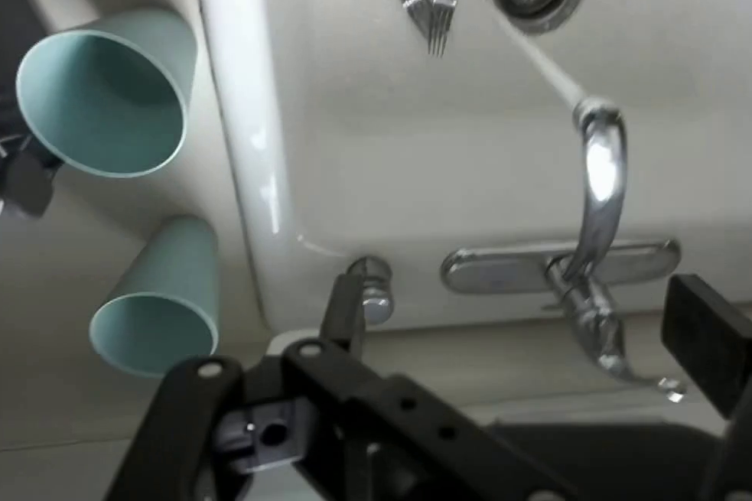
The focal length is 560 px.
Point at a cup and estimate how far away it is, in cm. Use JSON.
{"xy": [105, 73], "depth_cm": 38.5}
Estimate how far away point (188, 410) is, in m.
0.095
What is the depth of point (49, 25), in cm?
40.2
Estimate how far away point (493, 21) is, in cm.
64.0
